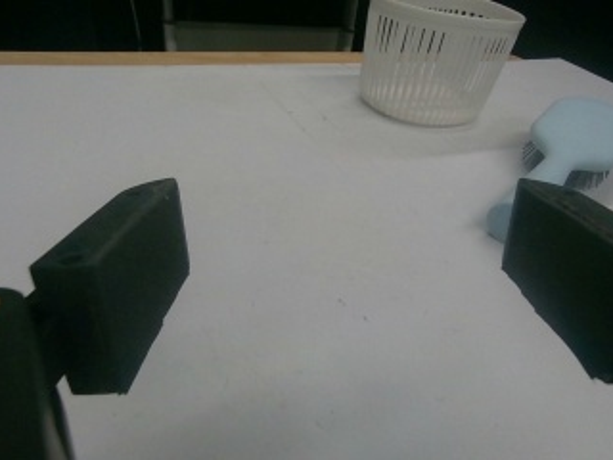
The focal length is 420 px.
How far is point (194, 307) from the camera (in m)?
0.184
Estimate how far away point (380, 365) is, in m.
0.177
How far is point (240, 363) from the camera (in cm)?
16.6
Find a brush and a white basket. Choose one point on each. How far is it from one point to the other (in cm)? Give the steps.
Brush: pixel (583, 129), depth ≈ 32.7 cm
White basket: pixel (439, 43), depth ≈ 32.8 cm
Difference across the image ≈ 13.3 cm
Depth difference = 32.8 - 32.7 = 0.1 cm
Straight-line distance = sqrt(difference across the image^2 + depth difference^2) = sqrt(13.3^2 + 0.1^2) = 13.3 cm
